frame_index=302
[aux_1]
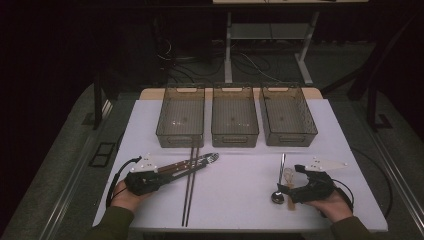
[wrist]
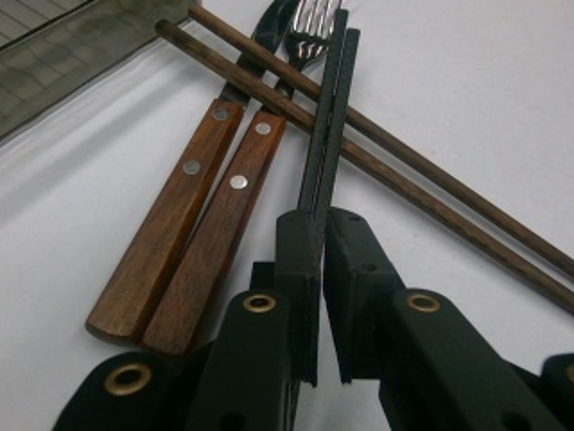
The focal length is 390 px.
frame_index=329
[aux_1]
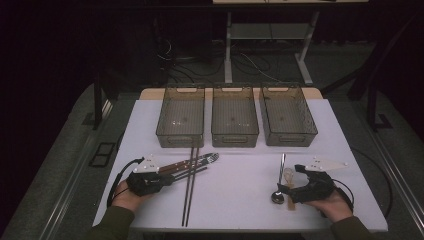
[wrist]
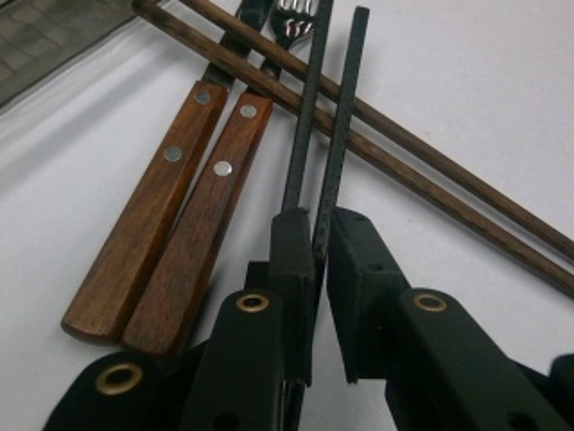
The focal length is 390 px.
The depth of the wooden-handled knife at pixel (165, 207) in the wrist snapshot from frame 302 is 13 cm.
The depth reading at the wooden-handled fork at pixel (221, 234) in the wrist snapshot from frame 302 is 13 cm.
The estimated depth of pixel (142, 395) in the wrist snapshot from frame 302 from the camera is 5 cm.
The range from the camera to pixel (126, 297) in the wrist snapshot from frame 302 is 11 cm.
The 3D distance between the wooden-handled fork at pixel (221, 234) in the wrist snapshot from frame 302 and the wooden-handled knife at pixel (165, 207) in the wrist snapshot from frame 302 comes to 2 cm.
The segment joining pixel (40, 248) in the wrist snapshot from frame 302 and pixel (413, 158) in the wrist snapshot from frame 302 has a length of 14 cm.
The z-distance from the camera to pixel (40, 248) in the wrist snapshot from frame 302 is 13 cm.
